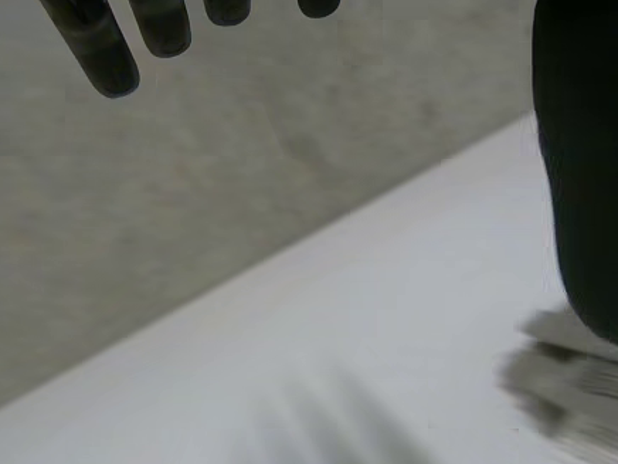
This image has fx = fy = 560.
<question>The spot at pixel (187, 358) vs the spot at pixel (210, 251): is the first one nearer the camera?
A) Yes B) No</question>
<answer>A</answer>
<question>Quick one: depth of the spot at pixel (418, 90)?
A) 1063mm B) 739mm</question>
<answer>B</answer>
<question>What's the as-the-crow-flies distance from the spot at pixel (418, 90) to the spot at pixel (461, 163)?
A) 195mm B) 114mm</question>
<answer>B</answer>
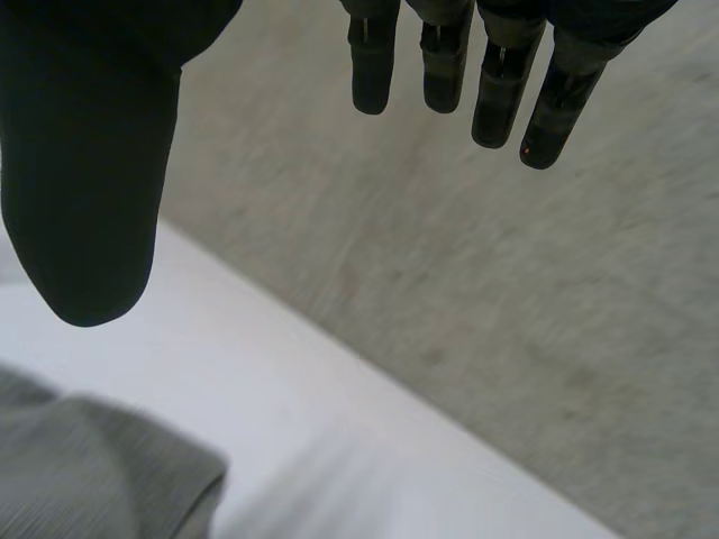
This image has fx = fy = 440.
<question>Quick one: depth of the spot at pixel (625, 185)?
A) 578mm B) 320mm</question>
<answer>A</answer>
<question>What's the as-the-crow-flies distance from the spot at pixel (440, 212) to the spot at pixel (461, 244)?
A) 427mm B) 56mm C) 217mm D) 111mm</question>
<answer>B</answer>
